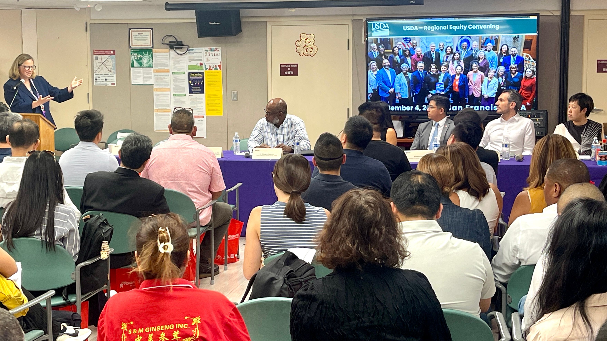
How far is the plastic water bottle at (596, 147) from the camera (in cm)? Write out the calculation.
Edges: (596, 137), (595, 160)
Physical size ≈ 20.6 cm
Apparent size = √((596 − 595)² + (160 − 137)²) = 23 px
Focal length ≈ 580 px
Depth = focal length × physical size / apparent size = 580 × 20.6 / 23 = 519.5 cm
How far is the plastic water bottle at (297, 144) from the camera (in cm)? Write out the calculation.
Edges: (297, 134), (297, 154)
Physical size ≈ 19.5 cm
Apparent size = 154 − 134 = 20 px
Depth = focal length × physical size / apparent size = 580 × 19.5 / 20 = 565.5 cm
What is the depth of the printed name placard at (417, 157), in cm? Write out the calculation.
Edges: (405, 153), (435, 152)
Physical size ≈ 27.0 cm
Apparent size = √((435 − 405)² + (153 − 152)²) = 30 px
Depth = focal length × physical size / apparent size = 580 × 27.0 / 30 = 522.0 cm
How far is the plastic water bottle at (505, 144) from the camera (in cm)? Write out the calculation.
Edges: (506, 132), (506, 160)
Physical size ≈ 25.3 cm
Apparent size = 160 − 132 = 28 px
Depth = focal length × physical size / apparent size = 580 × 25.3 / 28 = 524.1 cm
